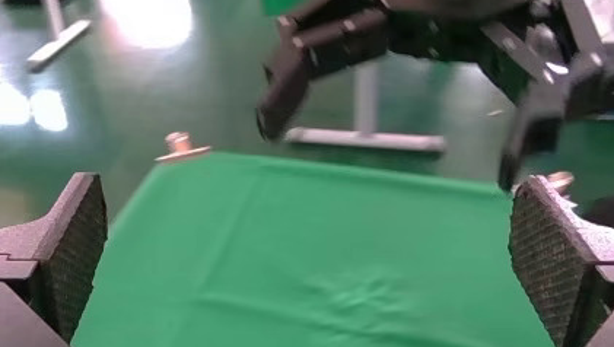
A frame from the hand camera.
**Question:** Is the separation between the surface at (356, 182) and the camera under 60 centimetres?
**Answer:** No.

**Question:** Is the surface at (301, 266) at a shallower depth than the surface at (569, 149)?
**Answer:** Yes.

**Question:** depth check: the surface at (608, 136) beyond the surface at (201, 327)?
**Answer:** Yes.

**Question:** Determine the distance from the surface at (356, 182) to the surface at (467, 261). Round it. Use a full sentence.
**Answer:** As the crow flies, the surface at (356, 182) to the surface at (467, 261) is 20 centimetres.

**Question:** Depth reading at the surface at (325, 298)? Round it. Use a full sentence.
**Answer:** The range from the camera to the surface at (325, 298) is 74 centimetres.

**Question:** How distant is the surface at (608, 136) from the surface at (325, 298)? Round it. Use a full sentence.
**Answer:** The segment joining the surface at (325, 298) and the surface at (608, 136) has a length of 196 centimetres.

